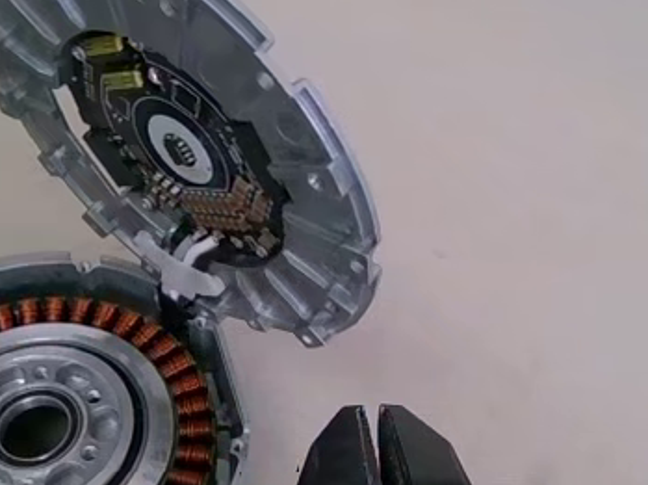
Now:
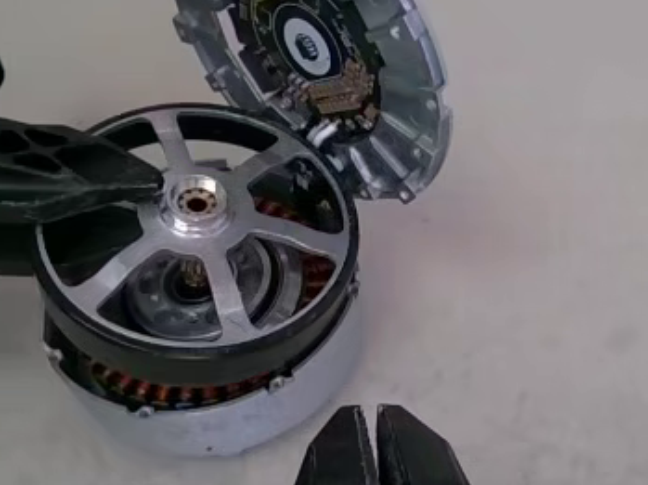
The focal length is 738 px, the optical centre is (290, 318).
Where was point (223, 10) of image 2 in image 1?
[61, 86]
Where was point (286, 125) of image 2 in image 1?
[150, 229]
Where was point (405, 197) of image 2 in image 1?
[308, 342]
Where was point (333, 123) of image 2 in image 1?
[212, 237]
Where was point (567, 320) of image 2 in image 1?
[469, 457]
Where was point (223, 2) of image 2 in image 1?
[61, 78]
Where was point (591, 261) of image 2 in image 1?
[488, 381]
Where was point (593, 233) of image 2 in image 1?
[487, 347]
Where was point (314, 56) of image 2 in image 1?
[190, 163]
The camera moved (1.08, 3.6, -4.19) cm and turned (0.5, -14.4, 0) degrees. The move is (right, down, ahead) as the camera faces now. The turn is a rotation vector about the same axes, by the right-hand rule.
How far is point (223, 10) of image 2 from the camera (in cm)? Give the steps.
In image 1: (61, 86)
Lens distortion: small
Without the rotation = (61, 86) rotated by (-0.5, 14.4, 0) degrees = (254, 103)
Shift in y = 103 - 10 = 93 px
Pixels from centre = 103 - 318 = -215 px
Depth = (focal length * move down - pixels from centre * move ahead) / shift = (738 * 3.6 - (-215) * (-4.19)) / 93 = (2656.8 - 900.85) / 93 = 1755.95 / 93 = 18.9 cm
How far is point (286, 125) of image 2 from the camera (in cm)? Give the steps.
In image 1: (150, 229)
Lens distortion: small
Without the rotation = (150, 229) rotated by (-0.5, 14.4, 0) degrees = (337, 237)
Shift in y = 237 - 125 = 112 px
Pixels from centre = 237 - 318 = -81 px
Depth = (focal length * move down - pixels from centre * move ahead) / shift = (738 * 3.6 - (-81) * (-4.19)) / 112 = (2656.8 - 339.39) / 112 = 2317.41 / 112 = 20.7 cm
